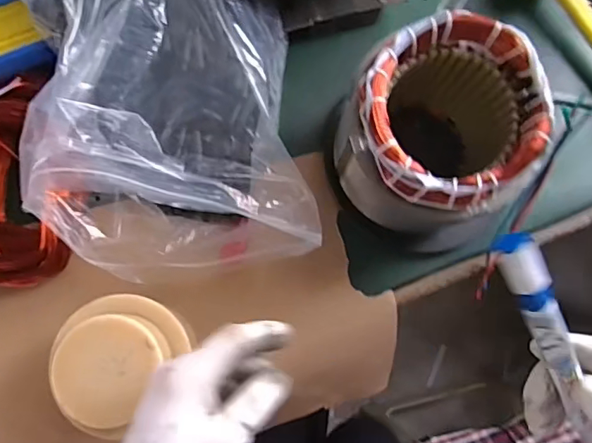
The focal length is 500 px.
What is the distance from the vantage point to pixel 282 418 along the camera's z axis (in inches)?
24.64

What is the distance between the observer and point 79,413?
1.230 ft

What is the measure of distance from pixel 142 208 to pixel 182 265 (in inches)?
2.77

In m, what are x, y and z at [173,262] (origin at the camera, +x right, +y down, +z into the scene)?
(-0.119, 0.041, 0.487)

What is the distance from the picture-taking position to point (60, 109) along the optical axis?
417 millimetres

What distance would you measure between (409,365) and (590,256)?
56.3 cm

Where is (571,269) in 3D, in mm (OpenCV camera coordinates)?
(585, 105, 1067)

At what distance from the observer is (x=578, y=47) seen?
0.551 metres

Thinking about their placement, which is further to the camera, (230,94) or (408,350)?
(408,350)

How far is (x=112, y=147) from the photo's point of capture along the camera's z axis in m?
0.410

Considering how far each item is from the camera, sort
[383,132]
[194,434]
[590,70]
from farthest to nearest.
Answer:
[590,70], [383,132], [194,434]

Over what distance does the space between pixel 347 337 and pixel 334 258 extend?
0.296 feet

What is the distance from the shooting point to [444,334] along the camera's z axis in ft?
4.365

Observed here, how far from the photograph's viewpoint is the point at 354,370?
0.586 m

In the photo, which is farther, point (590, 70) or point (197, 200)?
point (590, 70)

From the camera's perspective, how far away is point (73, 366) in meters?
0.378

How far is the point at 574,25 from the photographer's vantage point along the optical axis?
549mm

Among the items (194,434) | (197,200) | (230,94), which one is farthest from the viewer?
(230,94)

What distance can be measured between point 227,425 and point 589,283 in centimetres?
101.2

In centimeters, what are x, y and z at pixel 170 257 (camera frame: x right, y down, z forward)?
(-12.1, 3.6, 48.7)

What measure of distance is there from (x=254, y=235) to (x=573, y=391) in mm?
317

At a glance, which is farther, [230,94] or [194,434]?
[230,94]

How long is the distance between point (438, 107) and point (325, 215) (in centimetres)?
16.0
